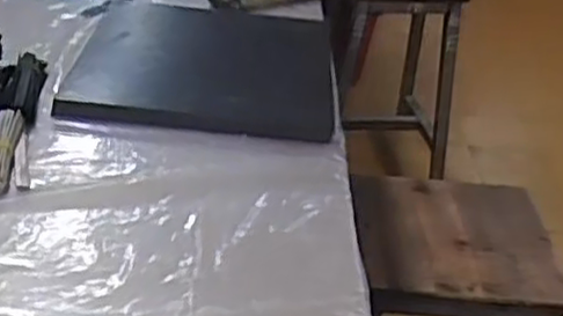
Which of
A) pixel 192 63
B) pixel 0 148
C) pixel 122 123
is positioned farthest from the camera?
pixel 192 63

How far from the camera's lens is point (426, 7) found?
6.475ft

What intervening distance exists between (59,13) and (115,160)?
0.398 m

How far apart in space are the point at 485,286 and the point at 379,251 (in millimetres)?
136

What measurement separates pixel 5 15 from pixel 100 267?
1.778 ft

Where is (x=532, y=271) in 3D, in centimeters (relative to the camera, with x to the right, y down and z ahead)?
(31.8, 14.5, 108.5)

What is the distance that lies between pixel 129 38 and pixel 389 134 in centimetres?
125.9

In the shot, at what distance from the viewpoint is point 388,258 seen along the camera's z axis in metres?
1.064

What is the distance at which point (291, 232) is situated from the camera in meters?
0.731

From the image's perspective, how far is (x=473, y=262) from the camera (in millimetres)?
1094

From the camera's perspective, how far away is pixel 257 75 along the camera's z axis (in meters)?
0.990

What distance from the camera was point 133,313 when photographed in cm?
61.7

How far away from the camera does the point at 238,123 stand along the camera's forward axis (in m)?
0.865

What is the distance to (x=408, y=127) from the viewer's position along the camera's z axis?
222.3cm

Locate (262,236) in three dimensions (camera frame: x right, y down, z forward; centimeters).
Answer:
(-1.7, 6.9, 72.0)

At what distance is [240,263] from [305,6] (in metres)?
0.585

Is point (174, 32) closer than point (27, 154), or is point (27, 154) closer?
point (27, 154)

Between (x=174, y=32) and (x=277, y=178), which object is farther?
(x=174, y=32)

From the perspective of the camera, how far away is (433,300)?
102.7cm

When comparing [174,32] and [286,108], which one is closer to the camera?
[286,108]

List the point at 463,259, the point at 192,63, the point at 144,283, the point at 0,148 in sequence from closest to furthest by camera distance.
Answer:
1. the point at 144,283
2. the point at 0,148
3. the point at 192,63
4. the point at 463,259

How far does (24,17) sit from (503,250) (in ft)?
2.311

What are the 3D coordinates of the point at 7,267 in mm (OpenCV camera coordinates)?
(-218, 87, 641)
